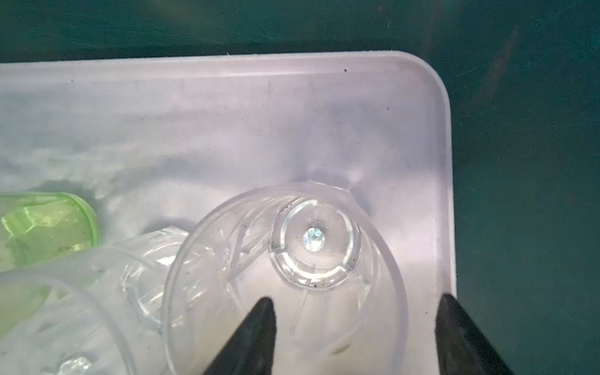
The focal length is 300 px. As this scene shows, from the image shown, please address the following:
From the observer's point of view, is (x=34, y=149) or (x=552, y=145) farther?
(x=34, y=149)

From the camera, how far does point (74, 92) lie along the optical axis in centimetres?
21.3

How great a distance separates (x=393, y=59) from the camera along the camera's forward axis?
174 mm

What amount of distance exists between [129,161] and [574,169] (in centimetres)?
28.6

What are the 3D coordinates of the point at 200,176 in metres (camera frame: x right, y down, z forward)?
(-0.061, -0.008, 0.207)

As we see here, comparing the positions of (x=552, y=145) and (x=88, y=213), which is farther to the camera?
(x=88, y=213)

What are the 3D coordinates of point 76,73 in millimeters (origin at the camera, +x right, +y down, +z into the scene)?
(-141, -69, 212)

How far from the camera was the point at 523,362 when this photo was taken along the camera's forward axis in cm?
18.6

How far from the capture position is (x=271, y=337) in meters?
0.103

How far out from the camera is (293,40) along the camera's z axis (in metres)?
0.189

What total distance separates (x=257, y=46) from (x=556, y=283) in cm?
23.9

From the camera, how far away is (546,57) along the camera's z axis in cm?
16.4

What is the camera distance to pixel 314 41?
18.7 cm

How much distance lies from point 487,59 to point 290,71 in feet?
0.417

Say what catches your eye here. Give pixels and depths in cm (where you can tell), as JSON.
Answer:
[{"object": "short clear faceted glass", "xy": [315, 247]}, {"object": "flat pale pink-lilac tray", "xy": [198, 101], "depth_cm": 20.1}]

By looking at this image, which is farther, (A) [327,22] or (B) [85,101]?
(B) [85,101]

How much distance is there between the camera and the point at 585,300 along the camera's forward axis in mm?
176

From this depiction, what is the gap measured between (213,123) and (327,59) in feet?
0.268
